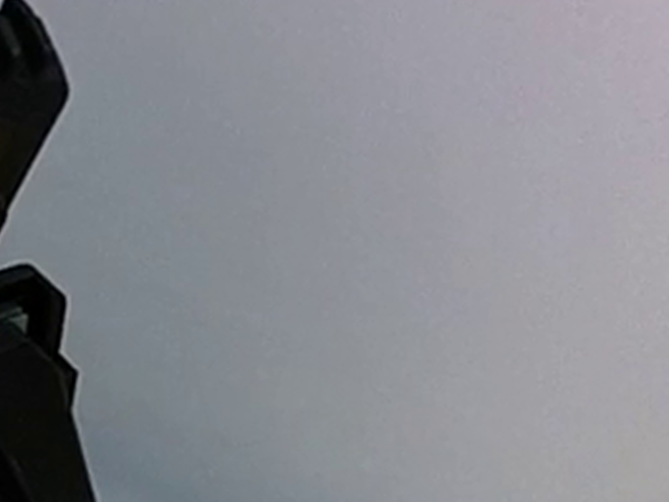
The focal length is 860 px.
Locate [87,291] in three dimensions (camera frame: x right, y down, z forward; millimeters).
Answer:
(-154, 25, 523)

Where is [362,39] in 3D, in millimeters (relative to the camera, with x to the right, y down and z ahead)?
(17, -119, 477)

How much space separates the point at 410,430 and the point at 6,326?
0.488m

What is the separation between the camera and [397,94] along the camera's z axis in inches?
19.56

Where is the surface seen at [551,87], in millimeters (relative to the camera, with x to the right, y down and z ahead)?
(133, -100, 511)

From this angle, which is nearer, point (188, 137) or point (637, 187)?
point (188, 137)

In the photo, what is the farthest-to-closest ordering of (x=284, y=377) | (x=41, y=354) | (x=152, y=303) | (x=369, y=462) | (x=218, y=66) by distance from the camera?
(x=369, y=462) > (x=284, y=377) > (x=152, y=303) > (x=218, y=66) > (x=41, y=354)

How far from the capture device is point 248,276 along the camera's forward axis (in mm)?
538

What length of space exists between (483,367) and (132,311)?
0.819ft

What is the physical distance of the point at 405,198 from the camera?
0.531 meters

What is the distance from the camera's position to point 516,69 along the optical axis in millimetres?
502

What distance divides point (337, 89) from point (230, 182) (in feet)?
0.273

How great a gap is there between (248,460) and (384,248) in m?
0.193

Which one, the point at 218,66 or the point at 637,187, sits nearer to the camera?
the point at 218,66

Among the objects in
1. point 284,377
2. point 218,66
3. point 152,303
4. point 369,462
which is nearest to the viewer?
point 218,66

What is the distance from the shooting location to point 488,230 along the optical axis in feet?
1.816

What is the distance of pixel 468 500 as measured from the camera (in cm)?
67.7

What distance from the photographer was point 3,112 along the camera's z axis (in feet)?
0.360

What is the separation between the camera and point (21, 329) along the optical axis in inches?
7.05

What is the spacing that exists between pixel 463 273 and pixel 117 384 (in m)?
0.242

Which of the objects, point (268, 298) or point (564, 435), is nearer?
point (268, 298)

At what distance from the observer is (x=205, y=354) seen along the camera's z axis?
562 mm

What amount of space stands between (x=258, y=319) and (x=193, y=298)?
1.80 inches
